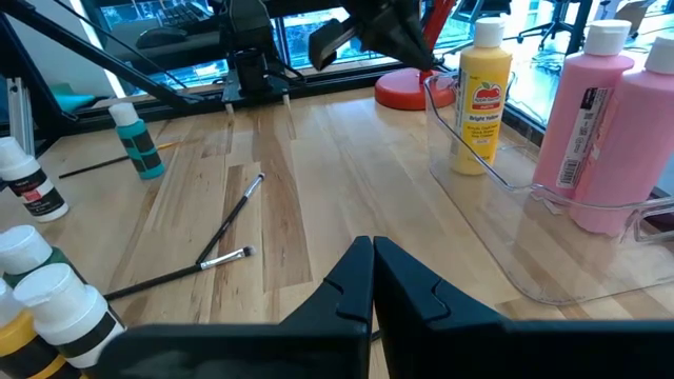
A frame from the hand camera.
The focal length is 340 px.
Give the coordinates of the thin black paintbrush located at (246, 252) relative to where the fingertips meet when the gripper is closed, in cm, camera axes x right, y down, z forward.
[-10.4, 4.2, 22.2]

